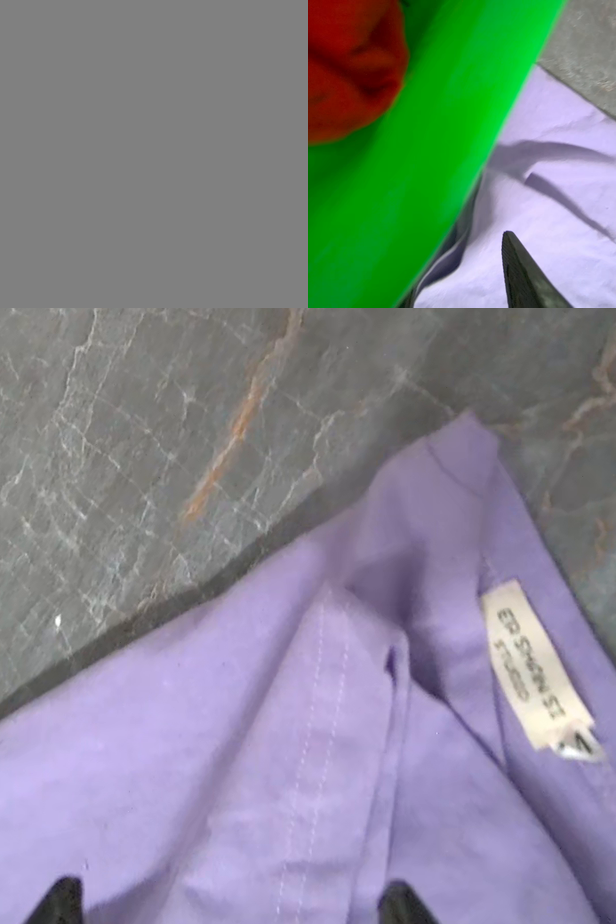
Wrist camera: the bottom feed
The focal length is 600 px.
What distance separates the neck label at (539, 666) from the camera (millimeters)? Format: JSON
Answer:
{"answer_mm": 160}
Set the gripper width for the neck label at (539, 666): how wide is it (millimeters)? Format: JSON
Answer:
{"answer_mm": 17}
